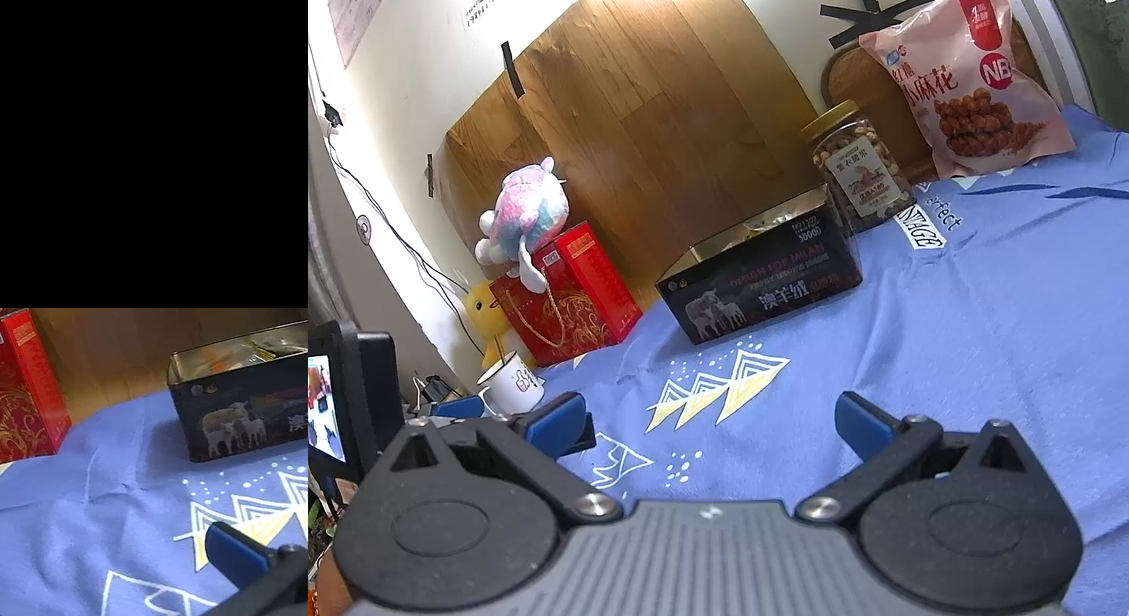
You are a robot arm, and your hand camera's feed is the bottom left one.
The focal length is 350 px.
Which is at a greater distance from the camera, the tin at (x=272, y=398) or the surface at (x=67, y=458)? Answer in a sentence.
Between the tin at (x=272, y=398) and the surface at (x=67, y=458), the one lying at greater depth is the surface at (x=67, y=458).
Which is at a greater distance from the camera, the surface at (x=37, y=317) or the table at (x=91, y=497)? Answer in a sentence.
Between the surface at (x=37, y=317) and the table at (x=91, y=497), the one lying at greater depth is the surface at (x=37, y=317).
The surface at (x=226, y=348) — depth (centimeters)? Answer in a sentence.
The surface at (x=226, y=348) appears at a camera distance of 40 cm.
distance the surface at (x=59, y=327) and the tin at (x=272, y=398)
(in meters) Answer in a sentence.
distance from the surface at (x=59, y=327) to the tin at (x=272, y=398) is roughly 0.35 m
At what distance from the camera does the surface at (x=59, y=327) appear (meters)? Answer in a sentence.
The surface at (x=59, y=327) appears at a camera distance of 0.49 m.
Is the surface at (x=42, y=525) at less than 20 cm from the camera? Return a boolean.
False
